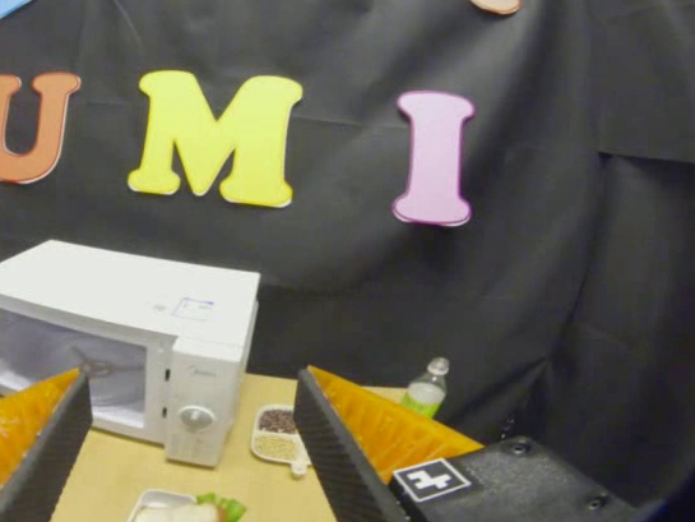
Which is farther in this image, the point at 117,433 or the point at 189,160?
the point at 189,160

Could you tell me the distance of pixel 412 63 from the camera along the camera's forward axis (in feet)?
2.593

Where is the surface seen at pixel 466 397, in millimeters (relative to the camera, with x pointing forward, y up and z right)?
(961, -380, 329)

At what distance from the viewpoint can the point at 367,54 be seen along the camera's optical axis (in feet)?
2.542

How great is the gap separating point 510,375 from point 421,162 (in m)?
0.626

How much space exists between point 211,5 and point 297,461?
100.8 centimetres

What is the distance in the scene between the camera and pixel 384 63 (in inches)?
30.84

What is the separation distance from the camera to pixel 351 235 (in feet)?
2.792

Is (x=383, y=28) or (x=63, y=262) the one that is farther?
(x=383, y=28)

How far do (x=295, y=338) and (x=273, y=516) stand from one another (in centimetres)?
48.2

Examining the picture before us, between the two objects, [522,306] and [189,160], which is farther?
[522,306]

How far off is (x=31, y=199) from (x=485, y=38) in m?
1.141

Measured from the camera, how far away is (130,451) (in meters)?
0.483

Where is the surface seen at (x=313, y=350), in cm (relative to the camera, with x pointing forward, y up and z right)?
(90.1, -22.5, -6.7)

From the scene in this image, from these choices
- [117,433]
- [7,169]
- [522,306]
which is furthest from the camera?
[522,306]

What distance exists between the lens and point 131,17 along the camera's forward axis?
65.5 centimetres

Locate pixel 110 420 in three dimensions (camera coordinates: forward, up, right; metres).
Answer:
(0.483, -0.280, -0.317)

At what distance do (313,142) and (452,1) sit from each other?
1.730ft

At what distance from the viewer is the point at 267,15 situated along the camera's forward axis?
0.722m

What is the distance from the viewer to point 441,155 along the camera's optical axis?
0.833m

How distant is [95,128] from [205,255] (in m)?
0.401

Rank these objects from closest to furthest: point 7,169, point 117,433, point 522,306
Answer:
point 117,433, point 7,169, point 522,306

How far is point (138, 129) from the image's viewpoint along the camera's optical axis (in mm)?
732
